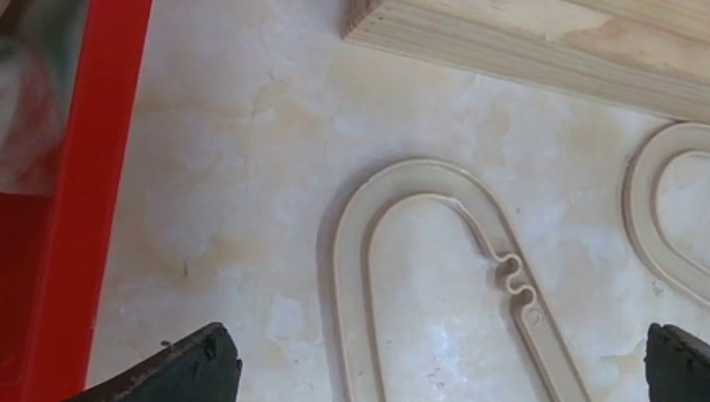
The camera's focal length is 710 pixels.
what depth is the point at column 699, row 347 at Around 0.12 m
what depth is the point at column 604, row 394 at Around 0.30 m
what depth is the point at column 142, row 301 at Around 0.25 m
what depth is the point at column 617, row 314 at Around 0.31 m
what depth is the point at column 577, row 248 at Around 0.30 m
what depth is the point at column 686, row 397 at Around 0.12 m
What distance is the point at column 499, row 25 from the camera at? Around 0.24 m
Estimate the distance that separates the point at column 499, row 25 and the point at column 577, row 248. Around 0.11 m
